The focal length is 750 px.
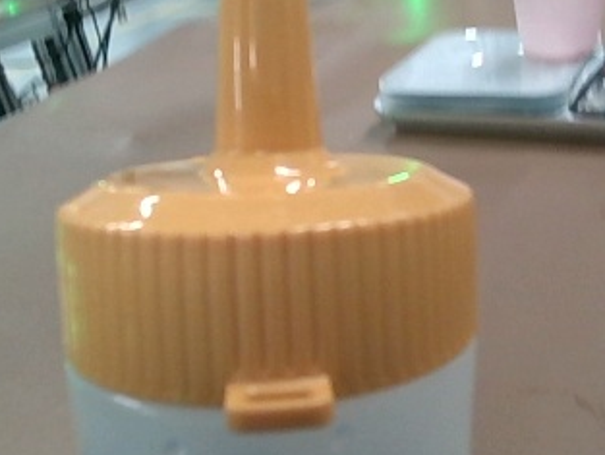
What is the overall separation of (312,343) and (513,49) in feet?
1.83

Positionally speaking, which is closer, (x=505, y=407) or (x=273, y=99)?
(x=273, y=99)

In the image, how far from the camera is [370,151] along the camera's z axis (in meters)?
0.55

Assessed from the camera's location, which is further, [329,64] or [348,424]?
[329,64]

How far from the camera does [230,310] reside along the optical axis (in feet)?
0.22

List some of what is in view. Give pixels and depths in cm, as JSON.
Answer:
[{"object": "scale", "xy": [524, 84], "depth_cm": 51.1}, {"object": "bottle", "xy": [271, 395], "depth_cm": 6.9}]

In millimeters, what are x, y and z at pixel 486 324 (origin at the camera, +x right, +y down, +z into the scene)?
(87, 46, 351)

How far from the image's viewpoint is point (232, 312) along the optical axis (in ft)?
0.23

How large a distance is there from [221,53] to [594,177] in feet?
1.34

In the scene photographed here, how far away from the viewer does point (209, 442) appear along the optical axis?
0.235 feet

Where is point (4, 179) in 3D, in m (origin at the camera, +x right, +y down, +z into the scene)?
(-0.251, -0.041, 0.654)

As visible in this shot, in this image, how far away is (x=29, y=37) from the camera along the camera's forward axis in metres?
1.53

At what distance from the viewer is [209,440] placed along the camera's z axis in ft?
0.23

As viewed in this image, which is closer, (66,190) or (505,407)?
(505,407)

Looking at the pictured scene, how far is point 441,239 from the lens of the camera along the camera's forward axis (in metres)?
0.08

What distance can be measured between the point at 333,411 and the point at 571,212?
38.2 cm

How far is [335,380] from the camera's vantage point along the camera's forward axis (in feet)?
0.23
